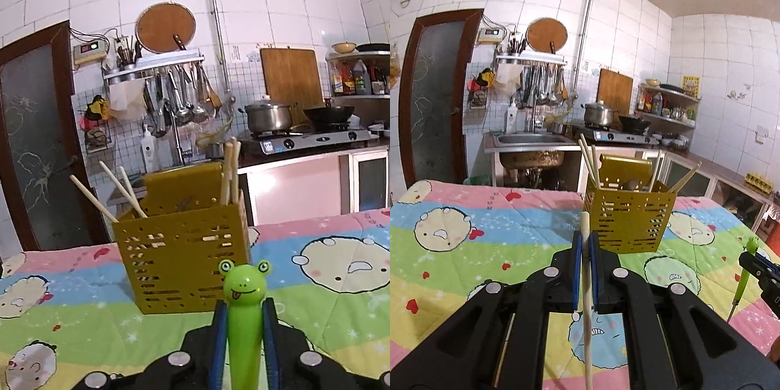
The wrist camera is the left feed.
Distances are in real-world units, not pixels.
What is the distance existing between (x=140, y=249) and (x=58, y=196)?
1555 millimetres

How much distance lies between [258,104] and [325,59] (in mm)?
904

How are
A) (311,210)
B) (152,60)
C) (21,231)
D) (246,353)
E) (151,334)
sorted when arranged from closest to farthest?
(246,353) → (151,334) → (311,210) → (152,60) → (21,231)

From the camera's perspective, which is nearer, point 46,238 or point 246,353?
point 246,353

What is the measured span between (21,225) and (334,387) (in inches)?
78.17

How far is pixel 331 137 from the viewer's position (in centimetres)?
130.5

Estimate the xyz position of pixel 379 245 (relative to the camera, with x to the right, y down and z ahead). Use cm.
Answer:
(26.9, 6.9, 33.5)

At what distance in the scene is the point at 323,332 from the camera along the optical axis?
22.6 cm

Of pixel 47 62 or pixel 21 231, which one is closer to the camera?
pixel 47 62

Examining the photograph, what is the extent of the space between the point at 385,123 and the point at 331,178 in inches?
37.23

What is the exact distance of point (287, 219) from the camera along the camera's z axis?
52.95 inches

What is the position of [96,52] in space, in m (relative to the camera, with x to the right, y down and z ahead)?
(-0.618, -0.869, 1.430)

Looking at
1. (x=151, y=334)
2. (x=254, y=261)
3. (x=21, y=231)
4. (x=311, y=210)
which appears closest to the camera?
(x=151, y=334)

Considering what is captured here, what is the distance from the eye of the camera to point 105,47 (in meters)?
1.435

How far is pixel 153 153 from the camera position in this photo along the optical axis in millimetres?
1606

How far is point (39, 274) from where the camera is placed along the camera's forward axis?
0.509 m

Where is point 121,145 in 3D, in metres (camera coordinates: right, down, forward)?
(-0.449, -0.306, 1.616)

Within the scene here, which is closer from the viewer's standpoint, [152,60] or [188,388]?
[188,388]

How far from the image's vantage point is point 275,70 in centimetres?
165.9

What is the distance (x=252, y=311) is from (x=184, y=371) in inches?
1.74

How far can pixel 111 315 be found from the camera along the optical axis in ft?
1.118

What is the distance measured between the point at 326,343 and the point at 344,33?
91.28 inches

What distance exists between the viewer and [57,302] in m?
0.396
